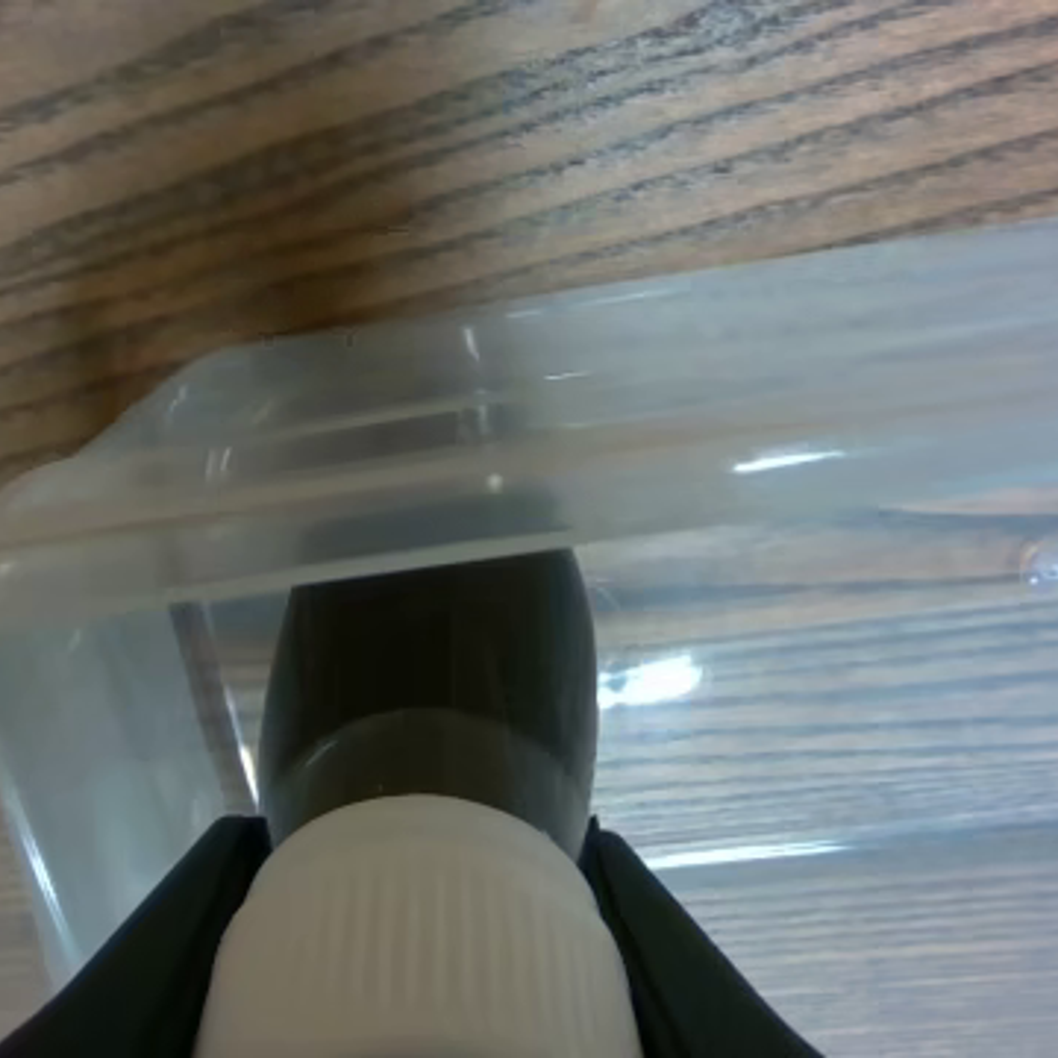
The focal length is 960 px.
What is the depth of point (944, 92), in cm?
13.6
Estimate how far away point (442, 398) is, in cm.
15.3
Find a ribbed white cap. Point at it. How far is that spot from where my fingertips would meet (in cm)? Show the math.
Where the fingertips would meet: pixel (402, 869), depth ≈ 9.5 cm
Ribbed white cap: pixel (418, 944), depth ≈ 6.4 cm
Ahead = object depth - fingertip depth = 6.4 - 9.5 = -3.1 cm
Right of the fingertips ≈ 0.1 cm
Down from the fingertips ≈ -0.6 cm
Total distance = √(ahead² + right² + down²) = √((-3.1)² + 0.1² + (-0.6)²) = 3.2 cm
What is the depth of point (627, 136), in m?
0.14
